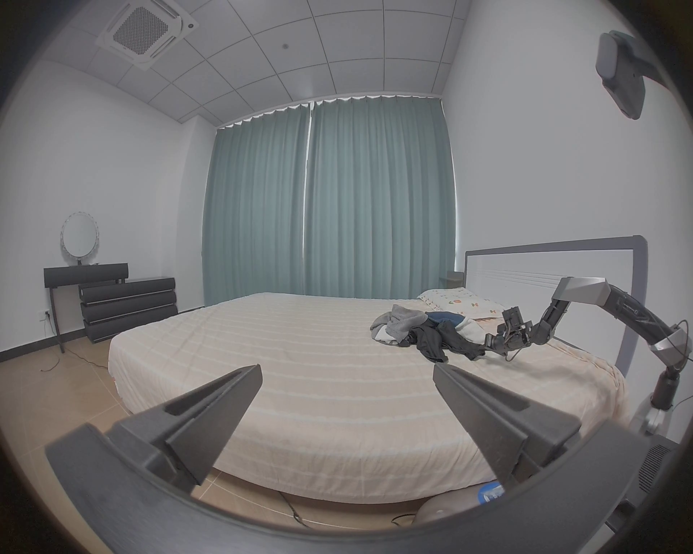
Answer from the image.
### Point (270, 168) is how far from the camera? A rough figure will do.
roughly 2.1 metres

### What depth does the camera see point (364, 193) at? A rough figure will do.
roughly 1.9 metres

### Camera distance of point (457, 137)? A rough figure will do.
roughly 1.5 metres

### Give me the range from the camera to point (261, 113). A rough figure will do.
roughly 2.0 metres

